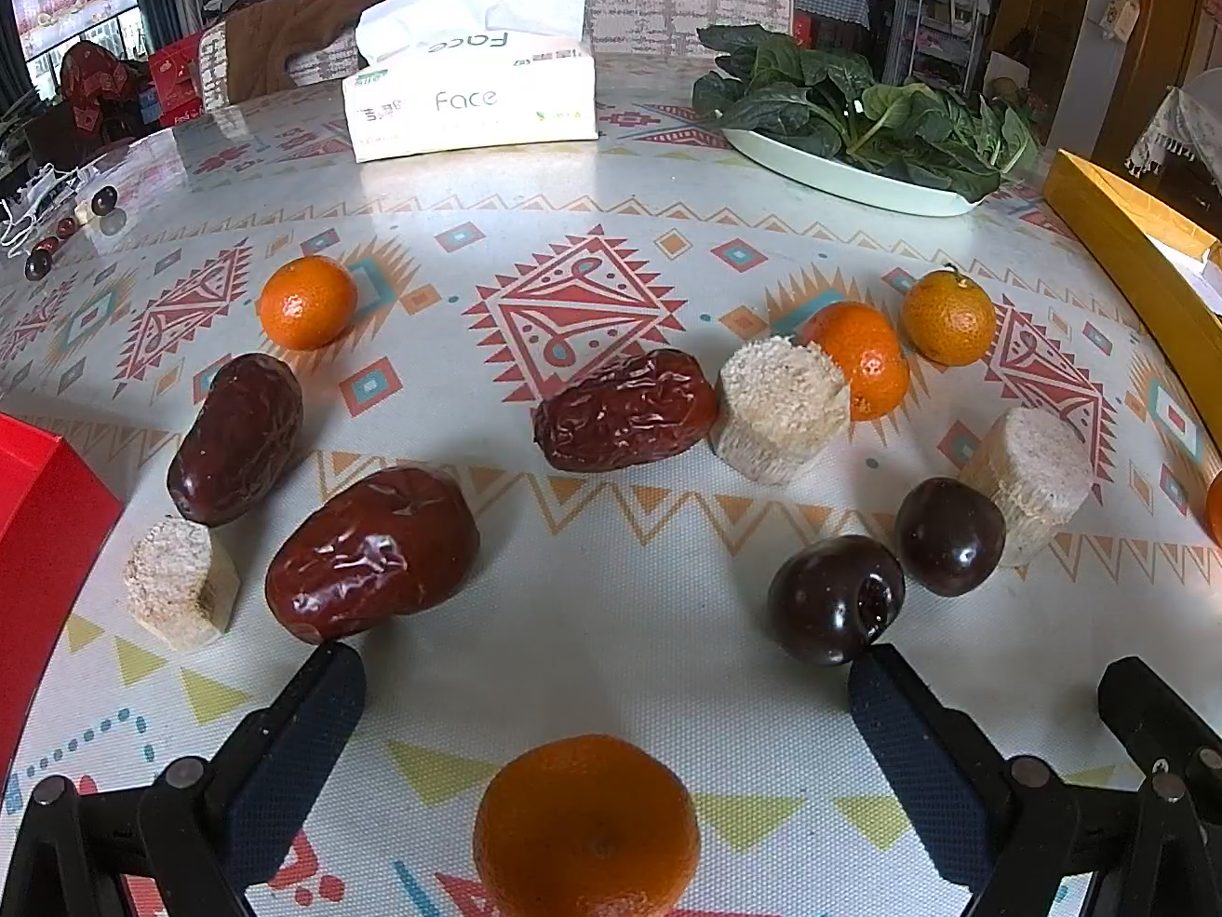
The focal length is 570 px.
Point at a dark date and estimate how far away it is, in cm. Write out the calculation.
Location: (639, 411)
Opposite edges: (543, 452), (706, 381)
Apparent size = √((706 − 543)² + (452 − 381)²) = 178 px
Actual size ≈ 4.0 cm
Depth = focal length × actual size ÷ apparent size = 570 × 4.0 ÷ 178 = 12.8 cm
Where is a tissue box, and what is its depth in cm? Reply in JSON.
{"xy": [490, 87], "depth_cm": 23.6}
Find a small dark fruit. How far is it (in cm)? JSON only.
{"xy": [841, 591], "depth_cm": 9.6}
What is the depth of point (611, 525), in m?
0.13
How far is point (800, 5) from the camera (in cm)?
174.3
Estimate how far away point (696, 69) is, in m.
0.39
